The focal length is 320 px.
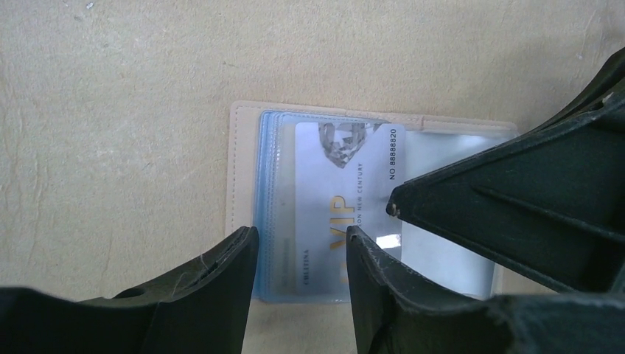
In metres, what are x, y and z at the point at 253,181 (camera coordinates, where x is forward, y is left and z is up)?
(0.163, 0.033, 0.000)

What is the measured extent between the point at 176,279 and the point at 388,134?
12.2 centimetres

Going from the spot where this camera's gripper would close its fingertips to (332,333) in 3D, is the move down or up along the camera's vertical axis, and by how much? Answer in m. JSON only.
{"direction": "down", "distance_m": 0.061}

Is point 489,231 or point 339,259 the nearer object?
point 489,231

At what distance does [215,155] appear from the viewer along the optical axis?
0.521 ft

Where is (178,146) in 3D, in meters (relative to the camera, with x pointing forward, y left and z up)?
(0.155, 0.068, 0.017)

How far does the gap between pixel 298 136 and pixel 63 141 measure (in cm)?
11.0

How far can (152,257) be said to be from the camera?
0.16 metres

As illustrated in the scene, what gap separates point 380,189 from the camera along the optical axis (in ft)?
0.55

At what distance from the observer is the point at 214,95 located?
0.16 meters

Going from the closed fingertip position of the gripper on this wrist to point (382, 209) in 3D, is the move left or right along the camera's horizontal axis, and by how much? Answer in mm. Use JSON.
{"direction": "right", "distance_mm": 42}

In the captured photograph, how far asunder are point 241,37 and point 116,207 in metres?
0.10

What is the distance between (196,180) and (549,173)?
0.497 ft

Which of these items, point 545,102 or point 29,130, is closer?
point 29,130

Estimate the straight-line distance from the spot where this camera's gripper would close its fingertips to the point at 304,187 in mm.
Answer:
24

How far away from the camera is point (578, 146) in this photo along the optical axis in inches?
4.36

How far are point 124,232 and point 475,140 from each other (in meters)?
0.20

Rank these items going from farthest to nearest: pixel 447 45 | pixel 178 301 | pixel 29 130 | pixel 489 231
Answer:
pixel 447 45
pixel 29 130
pixel 489 231
pixel 178 301

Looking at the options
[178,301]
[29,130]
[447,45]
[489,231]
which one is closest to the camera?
[178,301]

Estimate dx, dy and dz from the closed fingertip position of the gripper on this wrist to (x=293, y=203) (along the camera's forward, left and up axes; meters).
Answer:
(0.012, 0.004, 0.013)

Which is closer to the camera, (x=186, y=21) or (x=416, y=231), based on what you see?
(x=186, y=21)

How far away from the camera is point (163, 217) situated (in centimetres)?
15.7

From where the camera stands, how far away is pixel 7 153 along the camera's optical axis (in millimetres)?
142

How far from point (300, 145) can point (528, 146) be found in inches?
3.78

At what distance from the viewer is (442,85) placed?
0.18 m

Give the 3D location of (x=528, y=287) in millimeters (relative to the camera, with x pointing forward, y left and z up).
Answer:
(197, -133, -67)

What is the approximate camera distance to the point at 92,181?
150 mm
